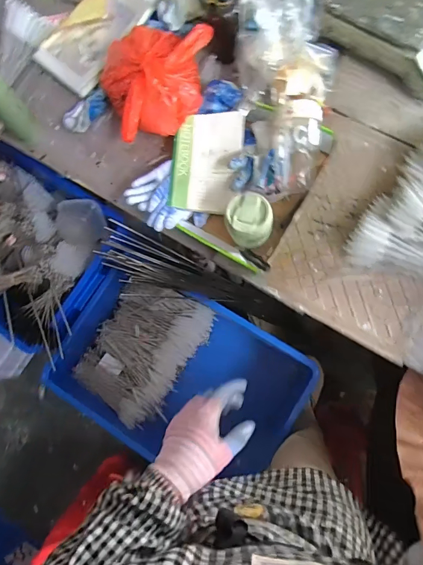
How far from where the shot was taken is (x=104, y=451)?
4.447 ft

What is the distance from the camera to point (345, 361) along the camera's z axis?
1.25 meters

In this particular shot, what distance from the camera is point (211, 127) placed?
0.74 metres

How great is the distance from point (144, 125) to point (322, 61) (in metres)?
0.35

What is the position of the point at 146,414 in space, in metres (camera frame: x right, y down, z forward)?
(-0.172, 0.348, 0.998)

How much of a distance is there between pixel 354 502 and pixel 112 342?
69.4cm

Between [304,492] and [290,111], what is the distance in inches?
24.99

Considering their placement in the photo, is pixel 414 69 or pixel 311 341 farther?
pixel 311 341

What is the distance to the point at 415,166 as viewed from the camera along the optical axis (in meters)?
0.66

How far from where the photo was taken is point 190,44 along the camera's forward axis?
2.356ft

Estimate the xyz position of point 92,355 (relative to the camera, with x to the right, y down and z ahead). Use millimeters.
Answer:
(-334, 204, 1066)

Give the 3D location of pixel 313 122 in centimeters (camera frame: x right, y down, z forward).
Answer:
(17.9, -28.0, 66.8)

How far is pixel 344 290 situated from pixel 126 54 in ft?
2.01

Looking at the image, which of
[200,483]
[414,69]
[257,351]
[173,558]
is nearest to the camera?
[173,558]

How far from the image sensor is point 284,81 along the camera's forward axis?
0.73 meters

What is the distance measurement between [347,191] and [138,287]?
59.5 cm

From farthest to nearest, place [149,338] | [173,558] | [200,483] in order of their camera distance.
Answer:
1. [149,338]
2. [200,483]
3. [173,558]

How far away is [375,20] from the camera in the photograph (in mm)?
678

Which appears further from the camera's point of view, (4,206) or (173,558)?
(4,206)

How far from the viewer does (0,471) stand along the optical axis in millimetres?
1360

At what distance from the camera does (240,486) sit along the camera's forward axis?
0.61m

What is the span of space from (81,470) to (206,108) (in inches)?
48.44

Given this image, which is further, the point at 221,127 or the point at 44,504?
the point at 44,504
